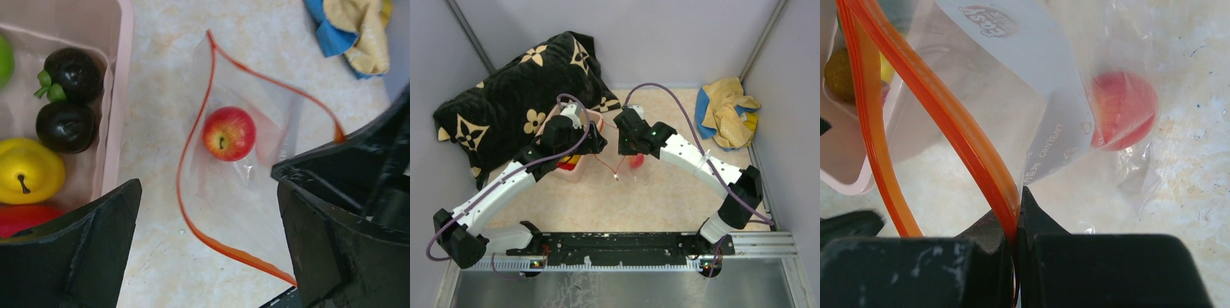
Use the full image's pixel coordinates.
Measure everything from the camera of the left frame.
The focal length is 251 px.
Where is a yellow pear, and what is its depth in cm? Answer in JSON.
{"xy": [29, 170], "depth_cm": 22.8}
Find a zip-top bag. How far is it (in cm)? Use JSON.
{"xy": [269, 115], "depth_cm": 45.7}
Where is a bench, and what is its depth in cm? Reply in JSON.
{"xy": [154, 257], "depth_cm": 34.8}
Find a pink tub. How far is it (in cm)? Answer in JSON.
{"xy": [125, 77], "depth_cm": 21.7}
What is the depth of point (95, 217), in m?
0.09
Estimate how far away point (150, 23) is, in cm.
38.6
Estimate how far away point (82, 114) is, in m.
0.28
